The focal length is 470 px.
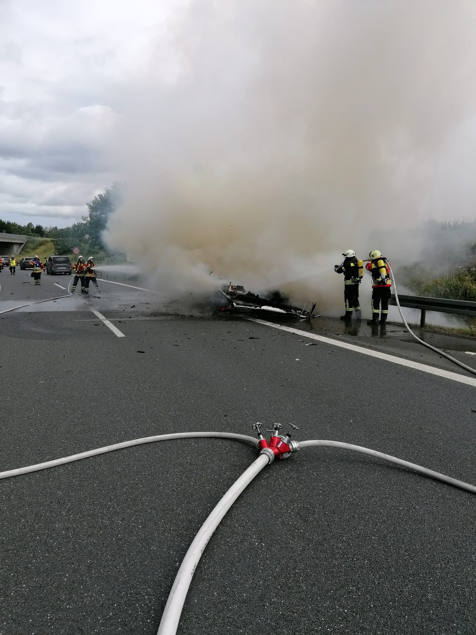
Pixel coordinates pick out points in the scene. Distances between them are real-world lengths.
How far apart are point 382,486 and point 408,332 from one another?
641 centimetres

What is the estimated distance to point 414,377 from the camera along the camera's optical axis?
5449mm

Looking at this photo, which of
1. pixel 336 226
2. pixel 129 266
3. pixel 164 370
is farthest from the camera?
pixel 129 266

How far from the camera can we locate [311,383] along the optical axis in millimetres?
5156

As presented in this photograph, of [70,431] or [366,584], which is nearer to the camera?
[366,584]

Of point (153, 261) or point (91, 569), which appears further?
point (153, 261)

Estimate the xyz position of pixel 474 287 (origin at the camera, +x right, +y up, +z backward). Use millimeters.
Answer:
(7631, 958, -15234)

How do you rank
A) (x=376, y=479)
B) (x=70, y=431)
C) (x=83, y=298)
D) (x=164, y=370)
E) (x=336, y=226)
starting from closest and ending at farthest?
1. (x=376, y=479)
2. (x=70, y=431)
3. (x=164, y=370)
4. (x=336, y=226)
5. (x=83, y=298)

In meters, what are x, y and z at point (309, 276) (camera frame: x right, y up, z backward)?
(1.70, 0.96, -11.15)

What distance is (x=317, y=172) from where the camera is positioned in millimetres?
11289

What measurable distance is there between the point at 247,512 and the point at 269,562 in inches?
16.5

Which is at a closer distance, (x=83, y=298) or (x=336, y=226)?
(x=336, y=226)

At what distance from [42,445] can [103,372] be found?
232 cm

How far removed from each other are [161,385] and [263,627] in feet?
11.4

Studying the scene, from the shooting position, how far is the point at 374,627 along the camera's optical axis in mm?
1787

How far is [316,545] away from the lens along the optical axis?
2268 millimetres

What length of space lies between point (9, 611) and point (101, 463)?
1.32 m

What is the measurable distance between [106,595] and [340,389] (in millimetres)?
3406

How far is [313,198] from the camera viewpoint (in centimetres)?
1134

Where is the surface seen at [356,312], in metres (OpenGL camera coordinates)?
(2.65, 0.11, -10.59)

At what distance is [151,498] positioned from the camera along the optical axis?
2.70 metres

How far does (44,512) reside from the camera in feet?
8.38

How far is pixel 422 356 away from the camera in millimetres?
6621
